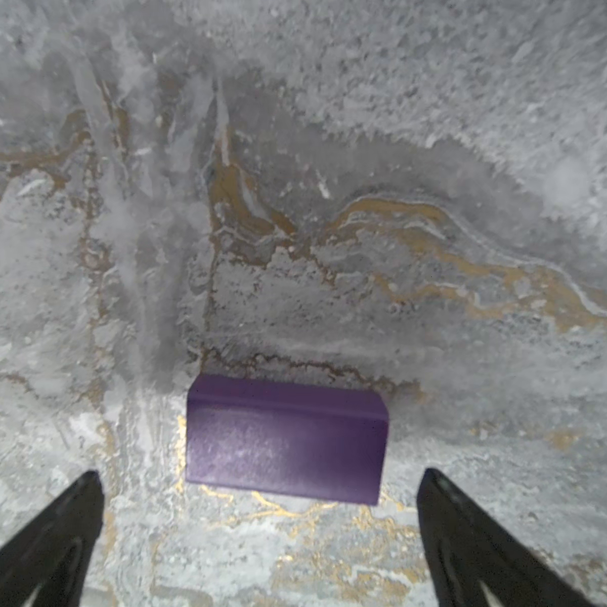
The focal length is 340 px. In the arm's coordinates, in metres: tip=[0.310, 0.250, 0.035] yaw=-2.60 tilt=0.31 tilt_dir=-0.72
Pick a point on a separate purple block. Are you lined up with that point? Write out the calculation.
Separate purple block: pixel (286, 439)
Spot straight below the gripper: (269, 469)
Gap right in the image ≈ 0.005 m
Gap up in the image ≈ 0.010 m
Image right, in the arm's axes = (cos(yaw), sin(yaw)) = (cos(-2.60), sin(-2.60)) = (-0.857, -0.516)
Image up, in the arm's axes = (-sin(yaw), cos(yaw)) = (0.516, -0.857)
Move = gap right × image right + gap up × image up = 0.005 × (-0.857, -0.516) + 0.010 × (0.516, -0.857) = (0.001, -0.011) m
Goal = tip + move = (0.310, 0.250) + (0.001, -0.011) = (0.311, 0.239) m
Length of the move = √(0.001² + (-0.011)²) = 0.011 m
Lined up (within 0.02 m)? 0.011 < 0.02, so yes
